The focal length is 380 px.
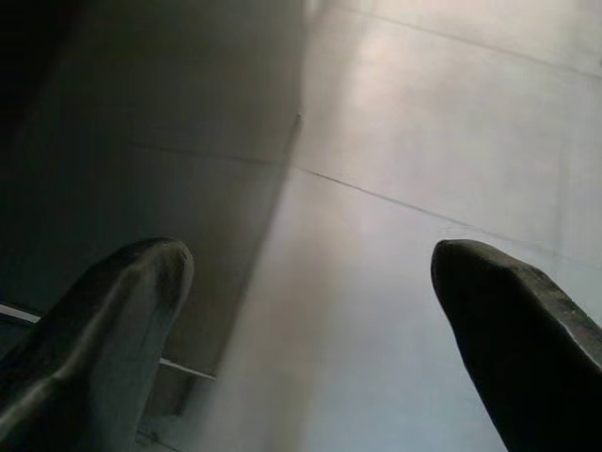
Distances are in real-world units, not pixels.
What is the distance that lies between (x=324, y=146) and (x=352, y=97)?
14.5 centimetres

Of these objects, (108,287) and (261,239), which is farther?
(261,239)

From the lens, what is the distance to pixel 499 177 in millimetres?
839

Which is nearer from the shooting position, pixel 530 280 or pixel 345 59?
pixel 530 280

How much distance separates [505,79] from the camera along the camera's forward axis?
906 millimetres

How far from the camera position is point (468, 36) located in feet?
3.12

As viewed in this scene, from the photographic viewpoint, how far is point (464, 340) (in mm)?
89

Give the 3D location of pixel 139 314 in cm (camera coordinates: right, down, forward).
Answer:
(-3.2, 1.8, 7.4)

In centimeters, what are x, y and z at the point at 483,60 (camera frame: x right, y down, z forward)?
(44.3, -39.2, 92.6)

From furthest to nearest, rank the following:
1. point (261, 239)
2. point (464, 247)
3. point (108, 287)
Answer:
1. point (261, 239)
2. point (464, 247)
3. point (108, 287)

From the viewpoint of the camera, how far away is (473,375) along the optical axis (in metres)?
0.09

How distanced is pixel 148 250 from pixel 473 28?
1.11 metres

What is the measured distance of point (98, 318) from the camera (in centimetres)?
6.3

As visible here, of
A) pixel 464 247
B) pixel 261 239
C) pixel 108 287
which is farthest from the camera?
pixel 261 239

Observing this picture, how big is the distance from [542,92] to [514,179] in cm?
23.6

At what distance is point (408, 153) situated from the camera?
33.60 inches

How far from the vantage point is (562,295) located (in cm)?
6.7

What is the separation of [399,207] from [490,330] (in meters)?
0.76

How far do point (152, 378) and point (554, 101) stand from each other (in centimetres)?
106.2

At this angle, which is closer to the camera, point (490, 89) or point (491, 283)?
point (491, 283)

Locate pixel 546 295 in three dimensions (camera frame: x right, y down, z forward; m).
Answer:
(0.044, 0.013, 0.067)

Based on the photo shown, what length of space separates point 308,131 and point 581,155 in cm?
61.6

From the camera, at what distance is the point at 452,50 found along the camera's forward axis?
0.94 meters
